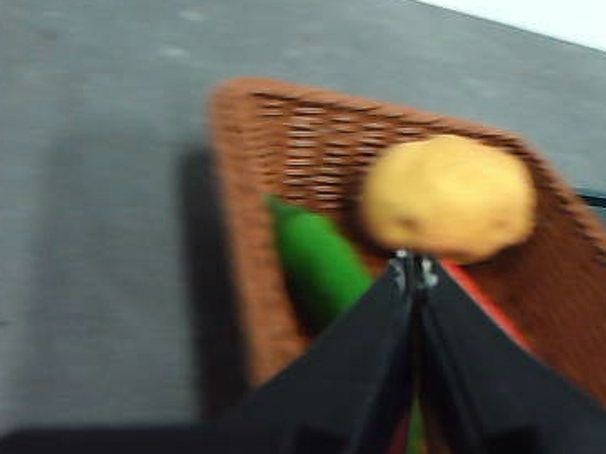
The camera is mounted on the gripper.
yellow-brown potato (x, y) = column 448, row 198
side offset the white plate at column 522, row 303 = not in view
